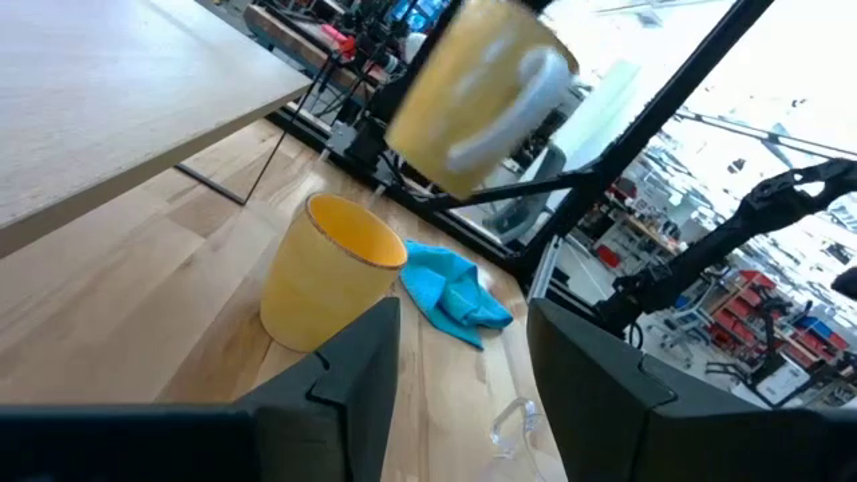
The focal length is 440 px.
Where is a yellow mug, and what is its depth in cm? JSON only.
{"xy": [340, 259], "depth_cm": 29.3}
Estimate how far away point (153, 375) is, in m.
0.254
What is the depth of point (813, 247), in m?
3.405
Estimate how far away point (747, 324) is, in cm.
356.9
